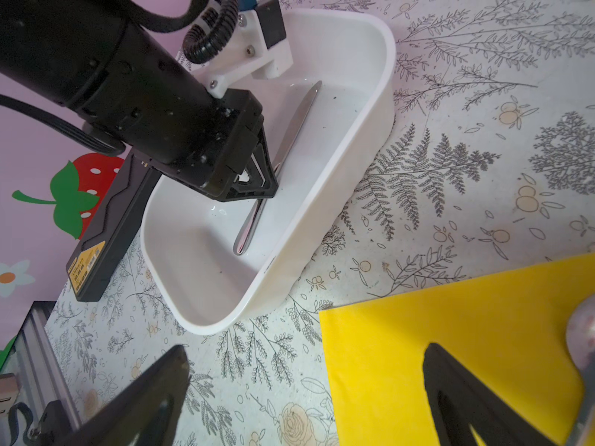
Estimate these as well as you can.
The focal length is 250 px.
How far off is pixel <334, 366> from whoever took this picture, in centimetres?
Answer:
18.3 cm
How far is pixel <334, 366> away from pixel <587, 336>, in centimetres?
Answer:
13.8 cm
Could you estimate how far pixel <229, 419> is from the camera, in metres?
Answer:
0.217 m
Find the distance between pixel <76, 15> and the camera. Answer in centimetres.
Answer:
10.3 cm
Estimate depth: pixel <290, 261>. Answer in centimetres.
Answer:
17.8 cm
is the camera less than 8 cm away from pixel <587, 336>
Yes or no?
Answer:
no
